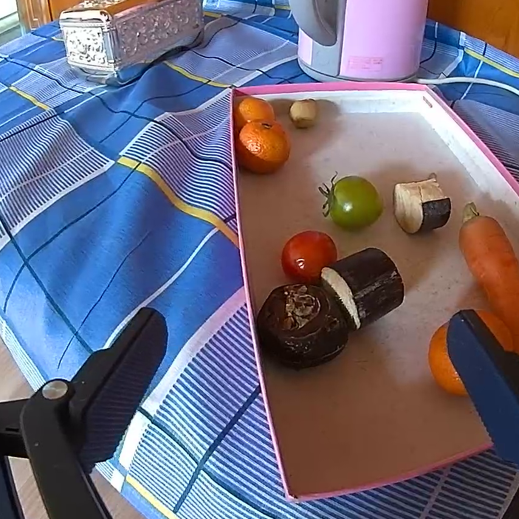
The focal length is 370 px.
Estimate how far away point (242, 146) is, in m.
0.248
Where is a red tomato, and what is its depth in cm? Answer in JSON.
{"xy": [307, 255], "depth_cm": 18.9}
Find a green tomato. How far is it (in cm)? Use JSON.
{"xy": [355, 202], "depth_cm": 21.6}
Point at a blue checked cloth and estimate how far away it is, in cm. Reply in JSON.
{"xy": [78, 172], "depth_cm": 26.2}
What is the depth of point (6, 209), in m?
0.221
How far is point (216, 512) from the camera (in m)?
0.119
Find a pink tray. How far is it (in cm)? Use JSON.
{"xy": [517, 194], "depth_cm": 23.1}
